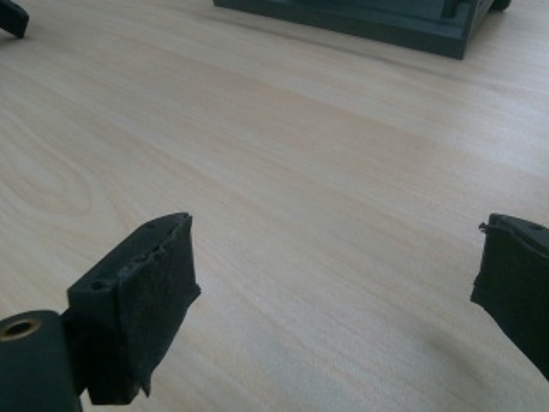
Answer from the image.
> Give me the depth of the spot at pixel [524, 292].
The spot at pixel [524, 292] sits about 76 mm away.
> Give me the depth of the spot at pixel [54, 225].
The spot at pixel [54, 225] sits about 168 mm away.
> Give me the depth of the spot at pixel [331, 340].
The spot at pixel [331, 340] sits about 117 mm away.
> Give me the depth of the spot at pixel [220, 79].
The spot at pixel [220, 79] sits about 244 mm away.
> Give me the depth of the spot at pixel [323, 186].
The spot at pixel [323, 186] sits about 165 mm away.
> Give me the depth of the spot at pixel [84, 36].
The spot at pixel [84, 36] sits about 323 mm away.
